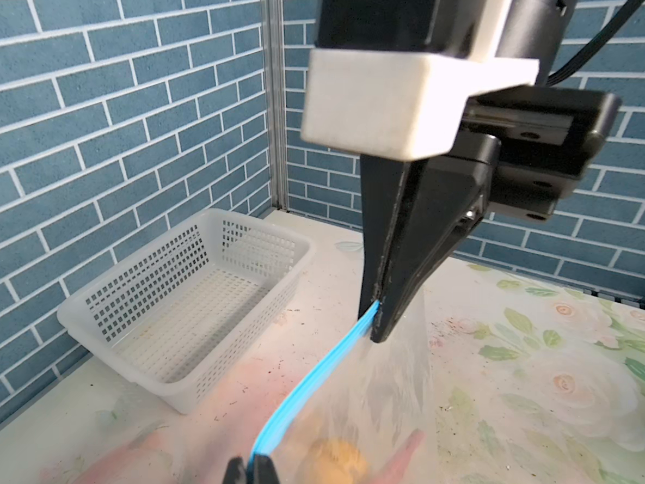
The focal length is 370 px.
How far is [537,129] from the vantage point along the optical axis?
13.1cm

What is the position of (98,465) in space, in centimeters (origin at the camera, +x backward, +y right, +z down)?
(-39.7, -27.7, 26.1)

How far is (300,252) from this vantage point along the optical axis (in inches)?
24.98

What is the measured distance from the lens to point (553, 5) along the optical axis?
0.476ft

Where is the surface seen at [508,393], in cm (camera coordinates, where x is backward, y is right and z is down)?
(-53.1, 23.5, 18.8)

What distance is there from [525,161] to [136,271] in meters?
0.577

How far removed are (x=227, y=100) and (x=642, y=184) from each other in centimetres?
69.2

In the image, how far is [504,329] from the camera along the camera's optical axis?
2.051 feet

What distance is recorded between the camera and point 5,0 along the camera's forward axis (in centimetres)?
35.5

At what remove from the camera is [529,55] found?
5.68 inches

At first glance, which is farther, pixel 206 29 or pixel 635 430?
pixel 206 29

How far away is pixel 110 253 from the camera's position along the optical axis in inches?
21.71

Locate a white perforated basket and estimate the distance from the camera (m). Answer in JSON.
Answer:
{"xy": [147, 283], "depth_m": 0.590}

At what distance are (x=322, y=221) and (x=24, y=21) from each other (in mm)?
635

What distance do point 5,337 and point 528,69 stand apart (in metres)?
0.603

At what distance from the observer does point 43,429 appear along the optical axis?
0.424m

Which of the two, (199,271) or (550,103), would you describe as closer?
(550,103)

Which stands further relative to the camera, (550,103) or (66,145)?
(66,145)

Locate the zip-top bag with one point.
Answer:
[389, 414]
